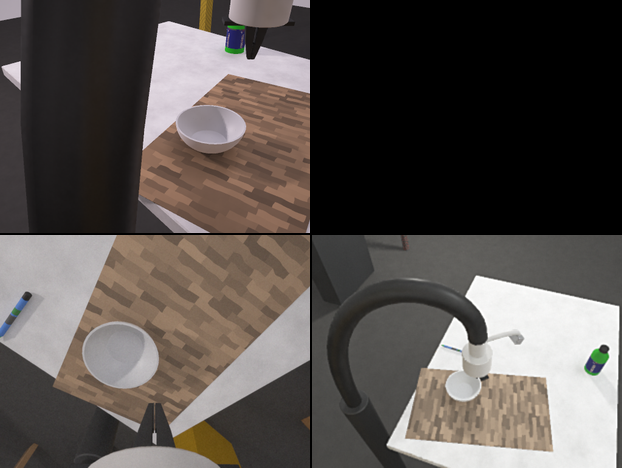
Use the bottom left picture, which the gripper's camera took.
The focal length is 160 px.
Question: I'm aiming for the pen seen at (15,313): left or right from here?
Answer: left

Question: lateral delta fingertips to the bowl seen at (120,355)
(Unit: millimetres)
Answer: 60 mm left, more or less.

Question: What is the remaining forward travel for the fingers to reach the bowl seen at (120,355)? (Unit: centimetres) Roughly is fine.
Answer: It's 14 cm.

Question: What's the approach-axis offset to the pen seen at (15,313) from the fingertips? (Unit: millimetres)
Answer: 144 mm from the fingertips.

